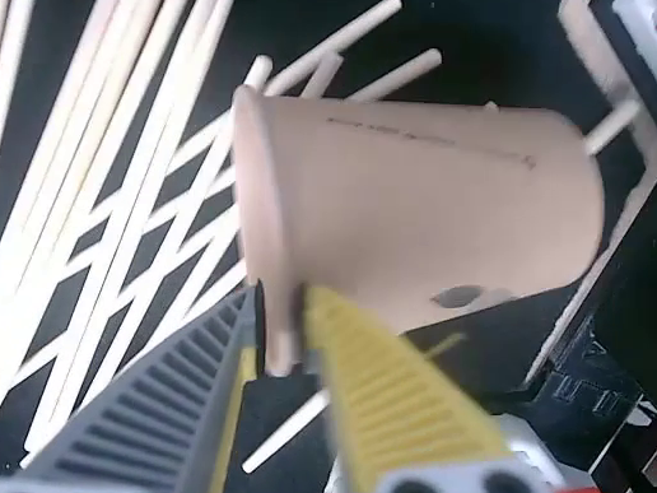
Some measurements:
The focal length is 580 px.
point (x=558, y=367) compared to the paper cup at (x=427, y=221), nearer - the paper cup at (x=427, y=221)
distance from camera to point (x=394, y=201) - 145 mm
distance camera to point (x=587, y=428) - 230 mm
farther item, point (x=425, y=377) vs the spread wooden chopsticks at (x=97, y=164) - the spread wooden chopsticks at (x=97, y=164)
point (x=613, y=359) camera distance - 218 mm
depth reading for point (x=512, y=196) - 156 mm
